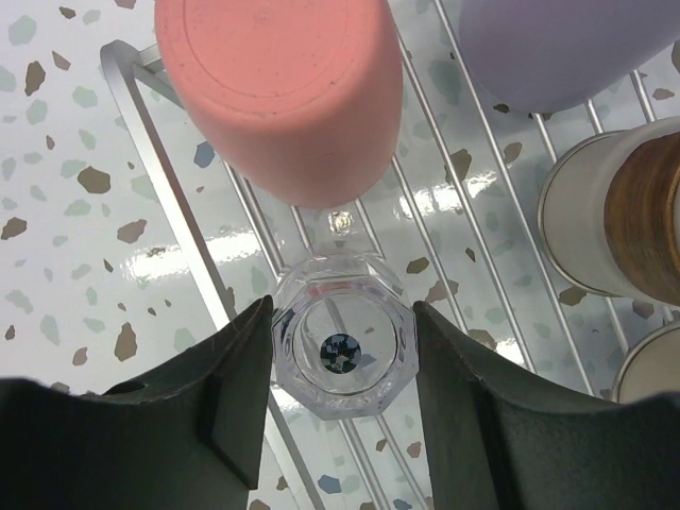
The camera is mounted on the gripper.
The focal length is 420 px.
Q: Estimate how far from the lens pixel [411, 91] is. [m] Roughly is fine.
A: Looks like 0.24 m.
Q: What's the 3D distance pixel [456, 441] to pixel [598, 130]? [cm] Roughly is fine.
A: 18 cm
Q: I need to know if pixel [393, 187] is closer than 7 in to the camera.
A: no
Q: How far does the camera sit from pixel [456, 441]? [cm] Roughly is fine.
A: Maybe 8 cm.
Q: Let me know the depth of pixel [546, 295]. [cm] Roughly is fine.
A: The camera is 24 cm from pixel [546, 295].
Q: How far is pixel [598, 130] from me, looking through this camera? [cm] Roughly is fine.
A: I'd say 20 cm.
